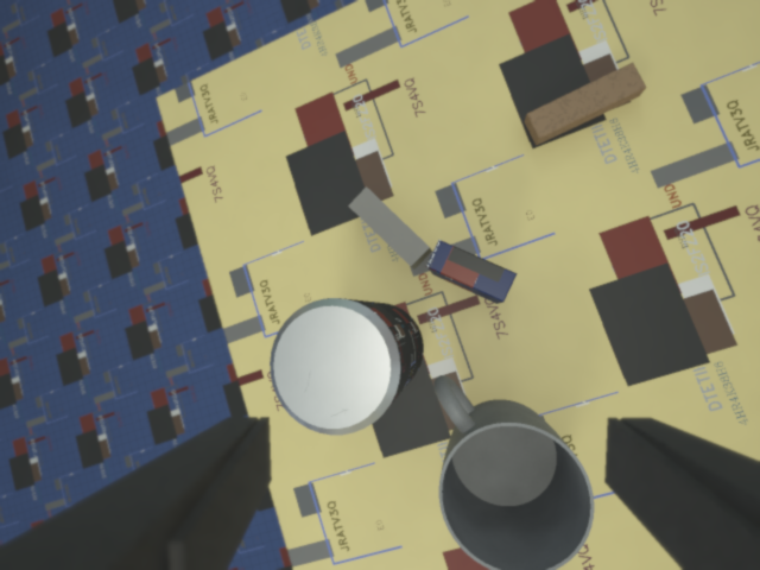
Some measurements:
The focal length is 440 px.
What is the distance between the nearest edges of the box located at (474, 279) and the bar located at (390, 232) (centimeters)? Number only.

0.8

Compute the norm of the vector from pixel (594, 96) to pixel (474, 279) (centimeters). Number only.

15.7

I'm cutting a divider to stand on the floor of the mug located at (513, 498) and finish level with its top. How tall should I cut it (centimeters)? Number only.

7.5

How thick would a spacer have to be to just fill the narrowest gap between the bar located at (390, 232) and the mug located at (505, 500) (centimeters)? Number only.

7.6

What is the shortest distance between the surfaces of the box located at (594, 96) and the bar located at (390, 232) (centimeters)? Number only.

10.5

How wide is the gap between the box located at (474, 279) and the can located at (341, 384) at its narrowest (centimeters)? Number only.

3.4

